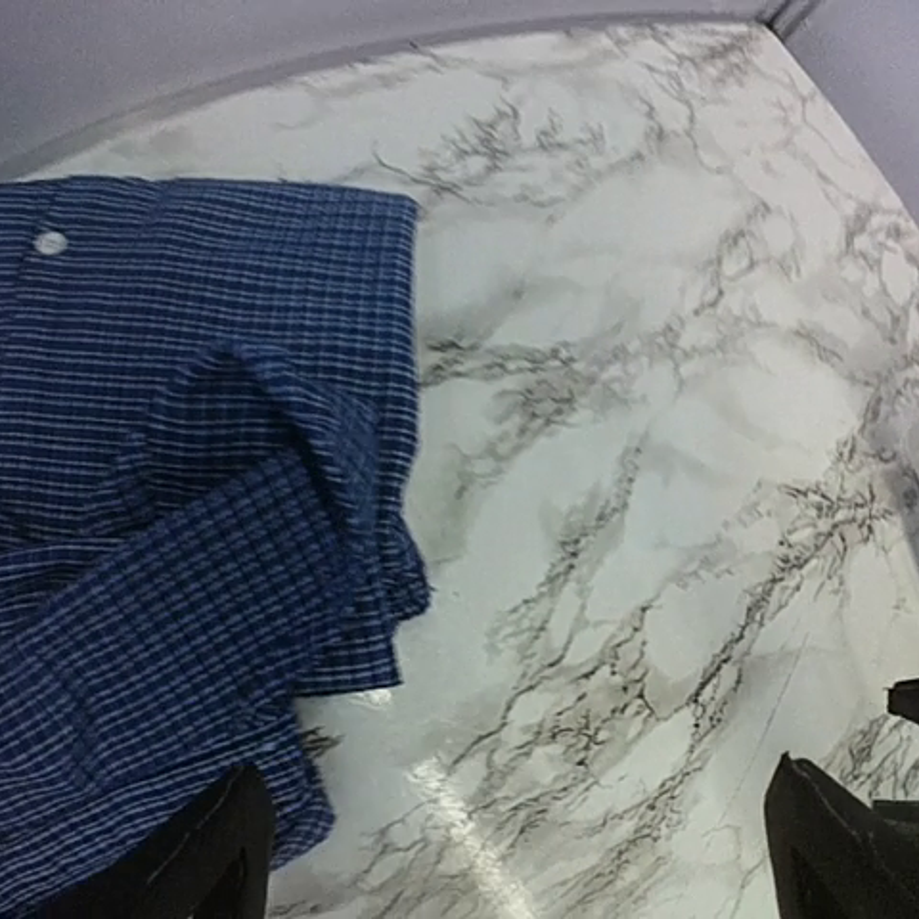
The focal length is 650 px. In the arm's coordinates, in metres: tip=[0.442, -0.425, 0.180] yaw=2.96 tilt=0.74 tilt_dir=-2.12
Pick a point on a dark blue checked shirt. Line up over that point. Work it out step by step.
Dark blue checked shirt: at (56, 709)
Spot straight below the gripper: (393, 704)
Gap right in the picture ≈ -0.131 m
Gap up in the picture ≈ -0.006 m
Picture right, in the arm's axes = (cos(yaw), sin(yaw)) = (cos(2.96), sin(2.96)) = (-0.984, 0.181)
Picture up, in the arm's axes = (-sin(yaw), cos(yaw)) = (-0.181, -0.984)
Move = gap right × picture right + gap up × picture up = -0.131 × (-0.984, 0.181) + (-0.006) × (-0.181, -0.984) = (0.130, -0.018) m
New position = tip + move = (0.442, -0.425) + (0.130, -0.018) = (0.572, -0.443) m
Distance to move = √(0.130² + (-0.018)²) = 0.131 m
Lined up before the move (within 0.02 m)? 0.131 ≥ 0.02, so no
